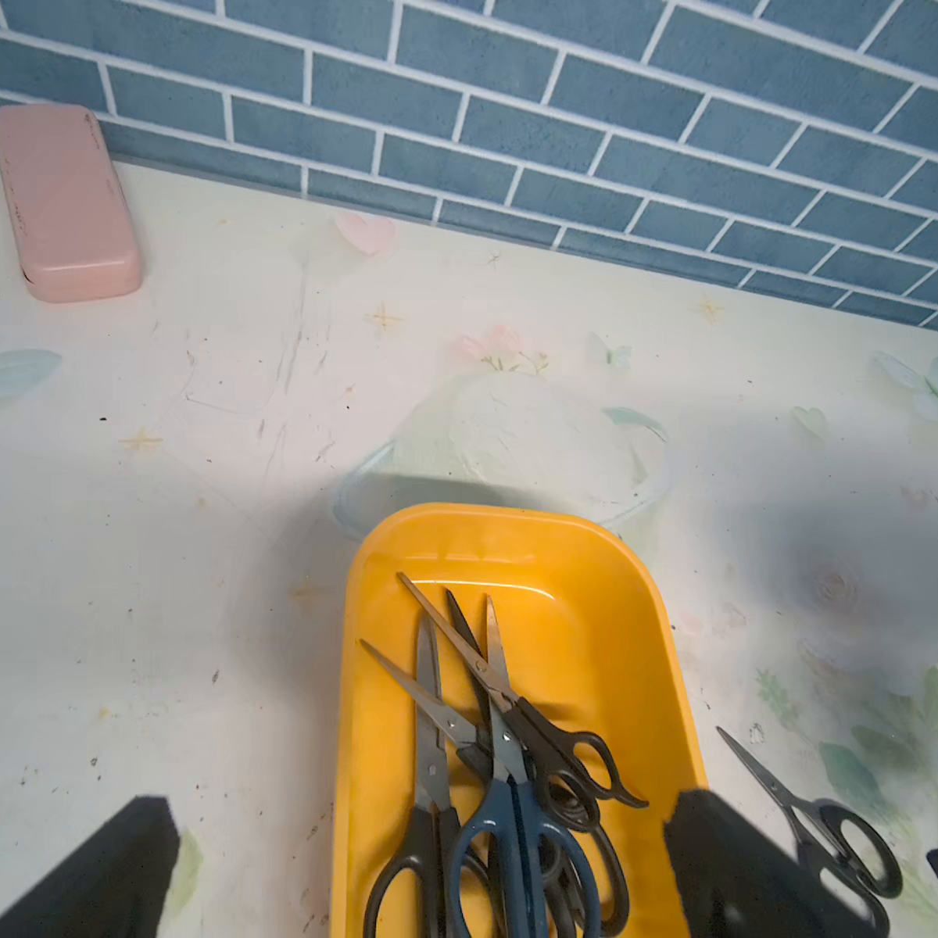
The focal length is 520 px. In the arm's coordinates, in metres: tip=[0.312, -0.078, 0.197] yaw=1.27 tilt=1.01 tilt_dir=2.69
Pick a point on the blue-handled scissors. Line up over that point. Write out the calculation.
Blue-handled scissors: pixel (512, 818)
Where the gripper would land: (343, 808)
Gap right in the image ≈ 0.080 m
Gap up in the image ≈ -0.004 m
Image right, in the arm's axes = (cos(yaw), sin(yaw)) = (cos(1.27), sin(1.27)) = (0.296, 0.955)
Image up, in the arm's axes = (-sin(yaw), cos(yaw)) = (-0.955, 0.296)
Move = gap right · image right + gap up · image up = 0.080 · (0.296, 0.955) + (-0.004) · (-0.955, 0.296) = (0.028, 0.075) m
Target = tip + move = (0.312, -0.078) + (0.028, 0.075) = (0.340, -0.003) m
Length of the move = √(0.028² + 0.075²) = 0.080 m
Lined up already (within 0.02 m)? 0.080 ≥ 0.02, so no
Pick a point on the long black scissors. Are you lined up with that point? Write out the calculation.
Long black scissors: pixel (825, 812)
Where the gripper would land: (343, 808)
Gap right in the image ≈ 0.289 m
Gap up in the image ≈ -0.001 m
Image right, in the arm's axes = (cos(yaw), sin(yaw)) = (cos(1.27), sin(1.27)) = (0.296, 0.955)
Image up, in the arm's axes = (-sin(yaw), cos(yaw)) = (-0.955, 0.296)
Move = gap right · image right + gap up · image up = 0.289 · (0.296, 0.955) + (-0.001) · (-0.955, 0.296) = (0.086, 0.276) m
Target = tip + move = (0.312, -0.078) + (0.086, 0.276) = (0.398, 0.198) m
Length of the move = √(0.086² + 0.276²) = 0.289 m
Lined up (within 0.02 m)? 0.289 ≥ 0.02, so no
